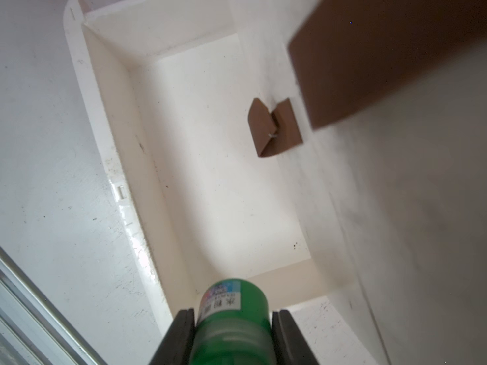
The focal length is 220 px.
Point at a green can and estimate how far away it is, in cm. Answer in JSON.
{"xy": [233, 360], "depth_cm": 6.7}
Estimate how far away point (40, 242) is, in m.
0.249
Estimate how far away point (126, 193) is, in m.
0.168
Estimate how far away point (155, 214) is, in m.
0.206
